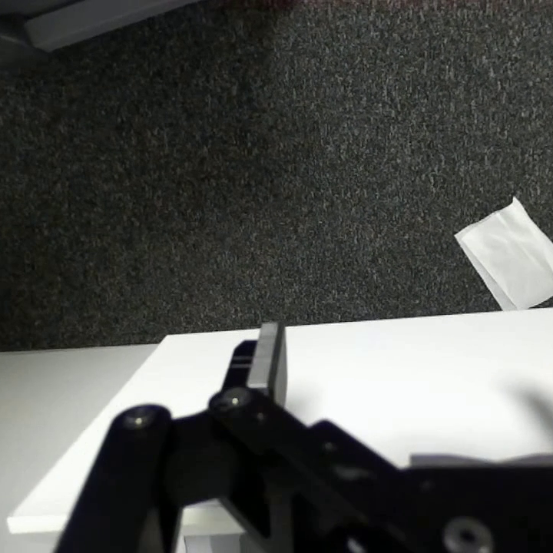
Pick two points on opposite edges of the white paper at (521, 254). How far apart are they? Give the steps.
Real span ≈ 14.0 cm
Endpoints: (483, 281), (548, 237)
Span in pixels = √((548 - 483)² + (281 - 237)²) = 78 px
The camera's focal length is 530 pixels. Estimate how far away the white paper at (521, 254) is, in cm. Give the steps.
Distance = focal length · real span / span in pixels = 530 · 14.0 / 78 = 95.1 cm
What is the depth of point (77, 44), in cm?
92.3
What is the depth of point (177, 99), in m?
0.941
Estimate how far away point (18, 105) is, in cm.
95.3
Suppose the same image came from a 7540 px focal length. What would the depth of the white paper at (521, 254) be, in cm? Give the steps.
Distance = focal length · real span / span in pixels = 7540 · 14.0 / 78 = 1353.3 cm
